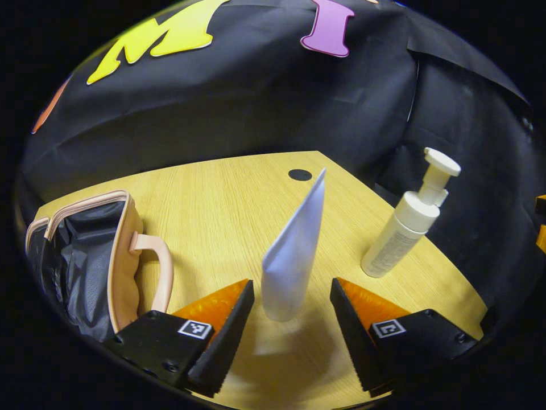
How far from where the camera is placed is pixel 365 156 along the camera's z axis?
0.584 m

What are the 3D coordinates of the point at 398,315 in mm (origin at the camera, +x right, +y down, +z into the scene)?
(68, 71, 63)

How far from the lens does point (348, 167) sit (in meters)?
0.592

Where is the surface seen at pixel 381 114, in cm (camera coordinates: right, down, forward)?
(36.3, -36.3, 46.5)

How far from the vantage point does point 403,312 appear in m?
0.065

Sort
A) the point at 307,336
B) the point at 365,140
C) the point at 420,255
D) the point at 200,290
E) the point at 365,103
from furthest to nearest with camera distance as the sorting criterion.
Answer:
the point at 365,140 > the point at 365,103 > the point at 420,255 > the point at 200,290 > the point at 307,336

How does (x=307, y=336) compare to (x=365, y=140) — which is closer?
(x=307, y=336)

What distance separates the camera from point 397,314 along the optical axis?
0.216 ft

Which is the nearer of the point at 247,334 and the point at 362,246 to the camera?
the point at 247,334

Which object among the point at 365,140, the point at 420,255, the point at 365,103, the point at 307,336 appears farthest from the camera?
the point at 365,140

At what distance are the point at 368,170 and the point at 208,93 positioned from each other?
2.079 feet

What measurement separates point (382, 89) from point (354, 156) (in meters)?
0.300

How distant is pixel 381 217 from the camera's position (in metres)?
0.290

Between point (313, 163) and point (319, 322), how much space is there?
40.2 cm

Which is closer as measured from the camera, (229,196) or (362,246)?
(362,246)

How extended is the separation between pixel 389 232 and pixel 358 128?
47.7cm

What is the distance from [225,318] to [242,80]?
1.458 feet

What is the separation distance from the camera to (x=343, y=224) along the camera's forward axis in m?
0.274

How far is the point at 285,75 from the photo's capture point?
31.9 cm

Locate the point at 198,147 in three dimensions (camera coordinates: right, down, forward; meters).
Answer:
(-0.183, -0.155, 0.387)

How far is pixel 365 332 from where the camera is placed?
5.8cm

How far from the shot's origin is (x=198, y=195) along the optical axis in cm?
31.7

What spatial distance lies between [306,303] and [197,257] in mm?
152
